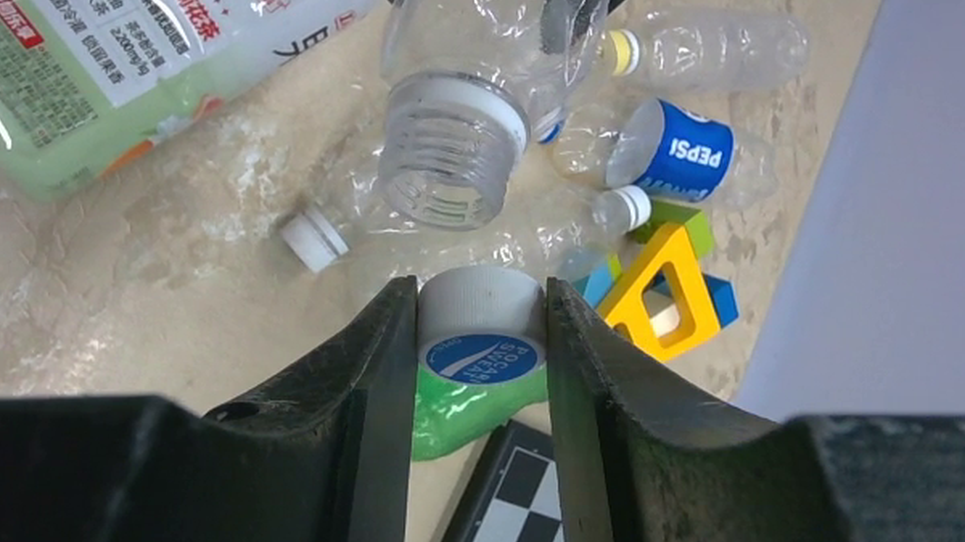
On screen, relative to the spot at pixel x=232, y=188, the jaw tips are lower.
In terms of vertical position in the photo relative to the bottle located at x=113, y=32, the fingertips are further down.
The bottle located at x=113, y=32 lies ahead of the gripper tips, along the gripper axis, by 11.1 centimetres.
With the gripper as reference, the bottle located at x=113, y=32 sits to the left.
